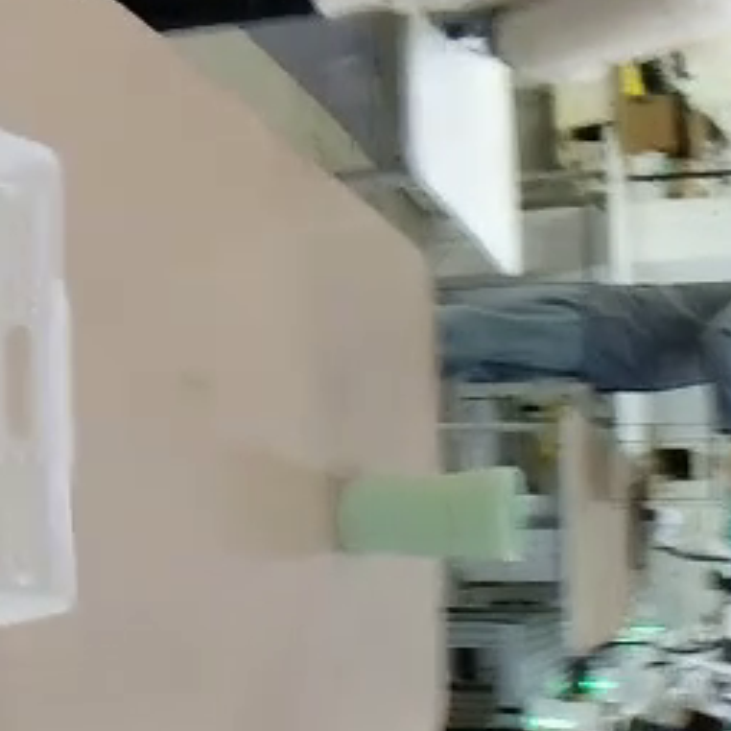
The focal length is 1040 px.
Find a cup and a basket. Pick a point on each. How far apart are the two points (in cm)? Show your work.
Cup: pixel (430, 513), depth ≈ 93.6 cm
Basket: pixel (33, 194), depth ≈ 43.5 cm
Difference across the image ≈ 22.5 cm
Depth difference = 93.6 − 43.5 = 50.1 cm
Total distance = √(difference across the image² + depth difference²) = √(22.5² + 50.1²) = 54.9 cm
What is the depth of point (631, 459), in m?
3.314
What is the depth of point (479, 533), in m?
0.925
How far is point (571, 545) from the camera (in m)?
2.525
